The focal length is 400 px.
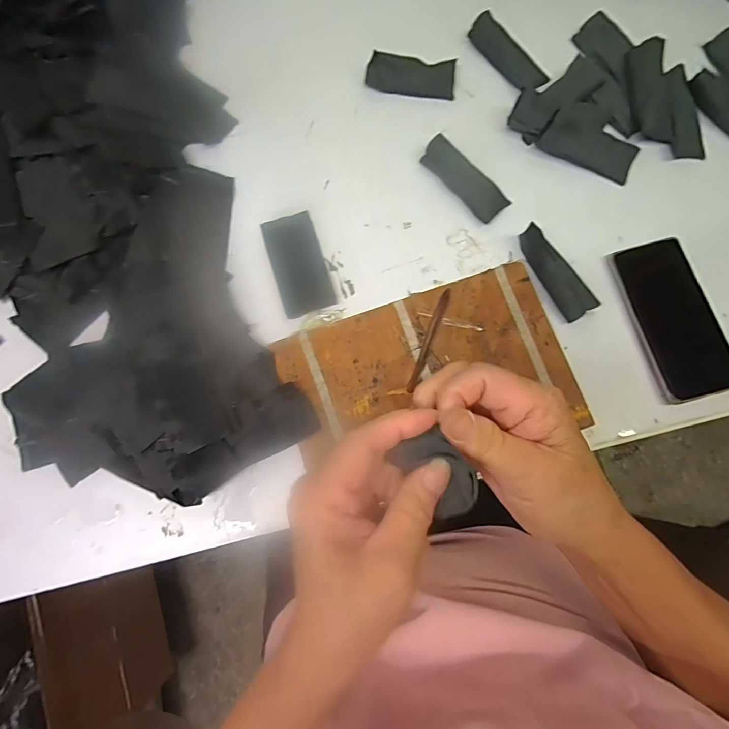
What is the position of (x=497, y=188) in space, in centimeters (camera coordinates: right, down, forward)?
(14.7, -19.5, 44.4)

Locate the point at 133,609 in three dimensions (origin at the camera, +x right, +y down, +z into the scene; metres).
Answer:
(-0.472, 0.502, 0.822)

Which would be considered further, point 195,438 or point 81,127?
point 81,127

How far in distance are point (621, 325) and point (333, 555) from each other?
384 mm

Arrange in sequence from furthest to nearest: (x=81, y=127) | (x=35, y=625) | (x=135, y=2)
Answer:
(x=35, y=625) > (x=135, y=2) > (x=81, y=127)

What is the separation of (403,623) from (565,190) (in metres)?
0.442

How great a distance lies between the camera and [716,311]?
397 mm

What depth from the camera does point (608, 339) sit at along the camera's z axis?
40.4 cm

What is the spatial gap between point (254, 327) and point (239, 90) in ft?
0.978

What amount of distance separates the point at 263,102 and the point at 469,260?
0.308m

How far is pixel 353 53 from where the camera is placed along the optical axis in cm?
48.8

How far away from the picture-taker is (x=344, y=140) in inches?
18.19

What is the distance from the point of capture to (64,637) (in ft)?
2.175

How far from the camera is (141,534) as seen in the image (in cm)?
37.5

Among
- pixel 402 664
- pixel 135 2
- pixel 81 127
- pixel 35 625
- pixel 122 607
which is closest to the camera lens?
pixel 402 664

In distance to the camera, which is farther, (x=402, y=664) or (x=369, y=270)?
(x=369, y=270)

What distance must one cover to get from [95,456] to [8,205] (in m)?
0.271

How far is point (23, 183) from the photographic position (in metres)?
0.413

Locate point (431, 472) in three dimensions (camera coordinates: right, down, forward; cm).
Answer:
(3.2, 5.0, 18.8)

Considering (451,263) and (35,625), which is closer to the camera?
(451,263)

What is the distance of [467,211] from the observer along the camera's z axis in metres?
0.436

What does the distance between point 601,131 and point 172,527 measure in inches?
23.84

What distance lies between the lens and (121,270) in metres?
0.415
